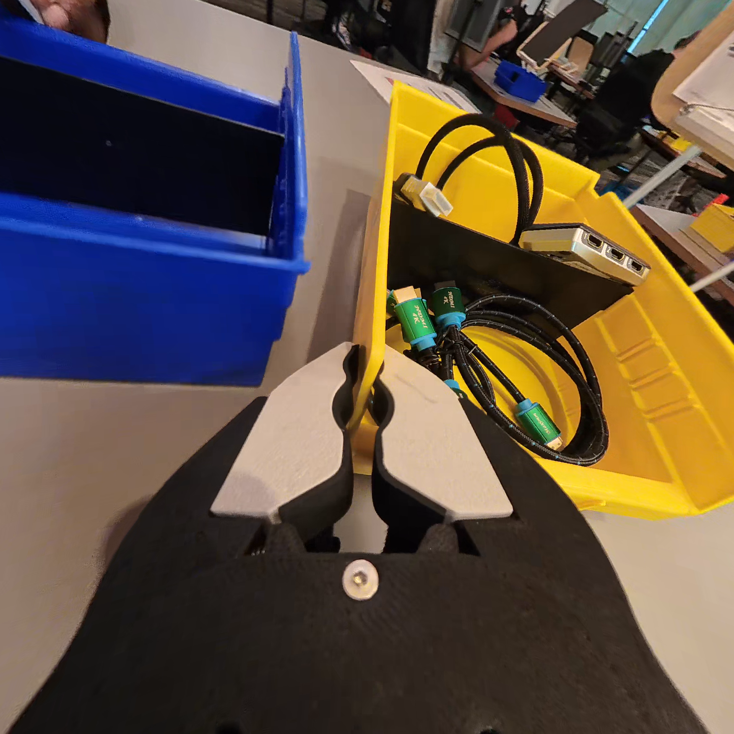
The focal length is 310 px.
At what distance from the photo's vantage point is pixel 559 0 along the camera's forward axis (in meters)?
4.80

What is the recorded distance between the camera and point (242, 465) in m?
0.07

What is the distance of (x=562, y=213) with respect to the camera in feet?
1.02

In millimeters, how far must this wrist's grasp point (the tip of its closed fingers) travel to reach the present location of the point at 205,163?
172

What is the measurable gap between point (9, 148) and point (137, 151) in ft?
0.22

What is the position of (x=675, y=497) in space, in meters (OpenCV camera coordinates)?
(0.171, 0.072, 0.170)

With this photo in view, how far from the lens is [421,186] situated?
0.21m

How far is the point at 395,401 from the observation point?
9.4 centimetres

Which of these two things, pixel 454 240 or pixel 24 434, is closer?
pixel 24 434

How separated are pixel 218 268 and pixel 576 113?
193.35 inches

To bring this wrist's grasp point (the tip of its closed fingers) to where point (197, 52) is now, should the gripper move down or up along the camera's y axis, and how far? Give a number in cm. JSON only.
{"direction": "up", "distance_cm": 41.6}

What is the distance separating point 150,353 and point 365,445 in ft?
0.36

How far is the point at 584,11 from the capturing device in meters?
2.04

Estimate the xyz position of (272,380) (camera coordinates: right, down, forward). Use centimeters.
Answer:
(-5.9, 0.9, 19.2)

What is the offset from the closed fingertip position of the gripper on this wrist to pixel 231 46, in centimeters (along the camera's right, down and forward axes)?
(-20.3, -47.2, 31.8)

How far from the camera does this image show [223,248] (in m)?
0.23

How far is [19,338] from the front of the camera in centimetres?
12.4

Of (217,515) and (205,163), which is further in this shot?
(205,163)

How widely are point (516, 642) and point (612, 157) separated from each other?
15.556 ft

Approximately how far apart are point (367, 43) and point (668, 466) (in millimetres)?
3880

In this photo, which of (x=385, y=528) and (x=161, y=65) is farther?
(x=161, y=65)

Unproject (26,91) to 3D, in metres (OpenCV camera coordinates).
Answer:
(-0.178, -0.144, 0.161)

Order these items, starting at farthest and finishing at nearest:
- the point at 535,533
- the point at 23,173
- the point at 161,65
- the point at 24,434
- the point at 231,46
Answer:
the point at 231,46
the point at 161,65
the point at 23,173
the point at 24,434
the point at 535,533

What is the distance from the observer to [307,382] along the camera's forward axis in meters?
0.10

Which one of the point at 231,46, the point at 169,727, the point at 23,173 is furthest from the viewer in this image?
the point at 231,46

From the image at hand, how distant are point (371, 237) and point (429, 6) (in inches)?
92.62

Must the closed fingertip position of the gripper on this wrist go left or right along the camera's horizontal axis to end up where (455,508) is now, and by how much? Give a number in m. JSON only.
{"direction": "right", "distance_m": 0.019}
